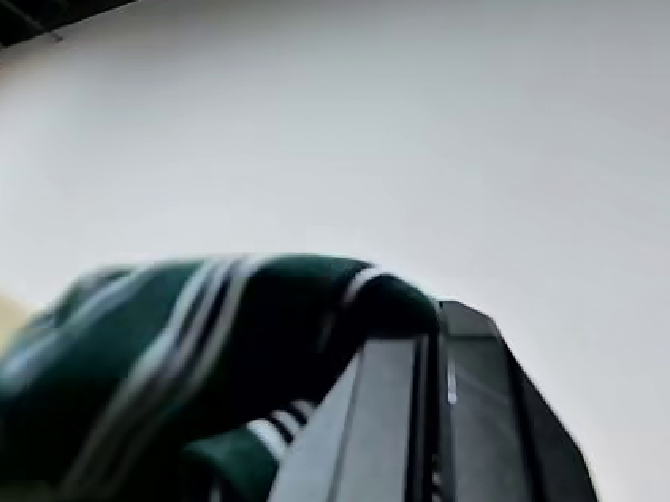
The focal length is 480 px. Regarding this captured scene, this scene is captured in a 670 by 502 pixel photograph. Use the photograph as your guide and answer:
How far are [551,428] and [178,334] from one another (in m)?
0.080

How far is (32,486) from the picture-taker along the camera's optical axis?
13.5 cm

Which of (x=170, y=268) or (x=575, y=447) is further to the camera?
(x=170, y=268)

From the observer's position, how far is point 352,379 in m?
0.071

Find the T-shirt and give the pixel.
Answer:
[160, 346]

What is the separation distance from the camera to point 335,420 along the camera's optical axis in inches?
2.56

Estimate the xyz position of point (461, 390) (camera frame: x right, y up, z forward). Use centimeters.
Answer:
(1.8, -1.9, 6.4)

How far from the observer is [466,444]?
0.193 ft

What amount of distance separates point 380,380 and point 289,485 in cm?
1.9

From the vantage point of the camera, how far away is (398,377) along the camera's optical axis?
71 mm

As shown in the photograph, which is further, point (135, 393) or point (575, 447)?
point (135, 393)

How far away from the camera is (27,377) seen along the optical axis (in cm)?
11.8

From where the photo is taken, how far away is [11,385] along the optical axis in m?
0.121

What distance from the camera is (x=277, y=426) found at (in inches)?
3.64

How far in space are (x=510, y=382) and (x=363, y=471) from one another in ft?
0.077

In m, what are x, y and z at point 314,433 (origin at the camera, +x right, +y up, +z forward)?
(-0.003, -0.024, 0.064)
